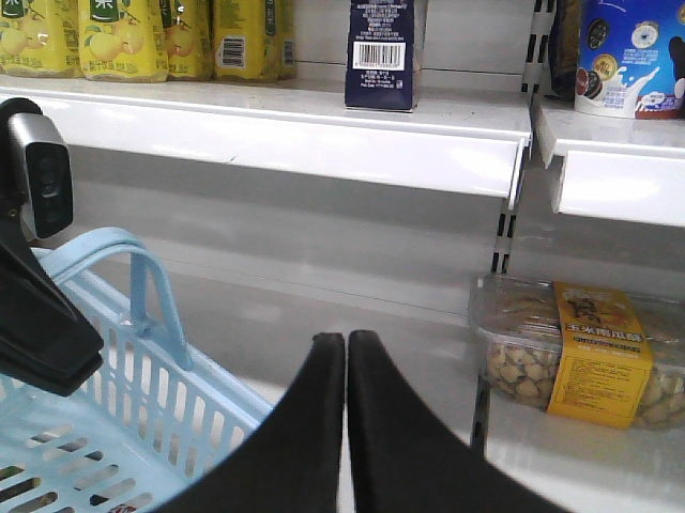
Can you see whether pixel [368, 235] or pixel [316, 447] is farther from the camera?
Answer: Pixel [368, 235].
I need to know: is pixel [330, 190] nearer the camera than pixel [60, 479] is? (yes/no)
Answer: No.
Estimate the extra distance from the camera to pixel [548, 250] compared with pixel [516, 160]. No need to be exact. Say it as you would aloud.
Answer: Three hundred sixty millimetres.
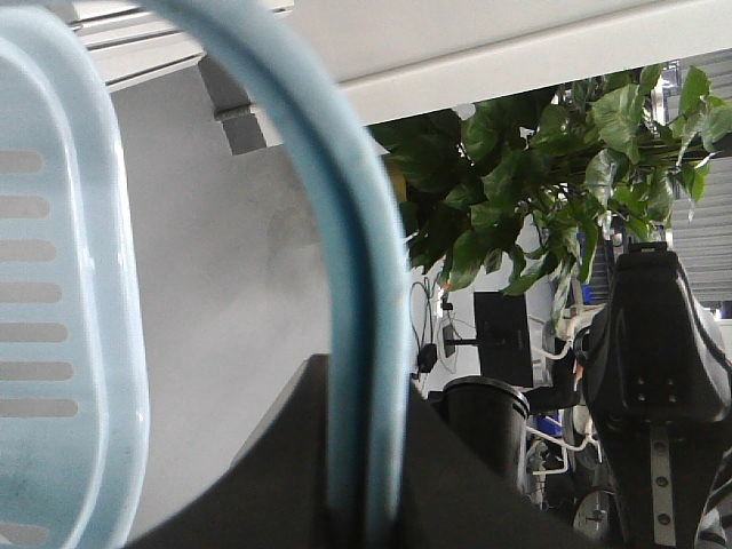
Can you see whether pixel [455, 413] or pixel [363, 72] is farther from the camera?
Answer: Pixel [363, 72].
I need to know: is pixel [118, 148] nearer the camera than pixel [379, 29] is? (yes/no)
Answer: Yes.
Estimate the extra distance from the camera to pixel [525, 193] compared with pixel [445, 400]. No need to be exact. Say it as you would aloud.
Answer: One thousand three hundred twenty-seven millimetres.
